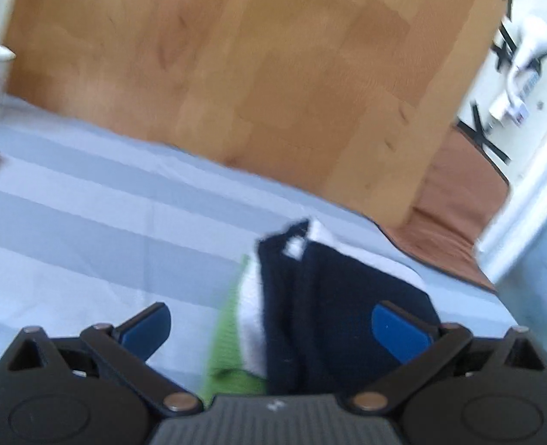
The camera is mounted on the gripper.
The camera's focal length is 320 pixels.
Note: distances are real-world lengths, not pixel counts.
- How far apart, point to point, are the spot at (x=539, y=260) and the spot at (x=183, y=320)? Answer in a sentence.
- I'd say 82.4 centimeters.
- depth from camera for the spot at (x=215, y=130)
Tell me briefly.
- 45.7 centimeters from the camera.
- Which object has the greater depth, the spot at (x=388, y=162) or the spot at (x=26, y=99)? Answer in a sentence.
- The spot at (x=388, y=162) sits farther back.
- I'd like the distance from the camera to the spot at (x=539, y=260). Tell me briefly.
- Depth: 59.7 centimeters.
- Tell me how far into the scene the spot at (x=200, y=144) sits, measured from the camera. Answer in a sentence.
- That's 46.2 centimeters.
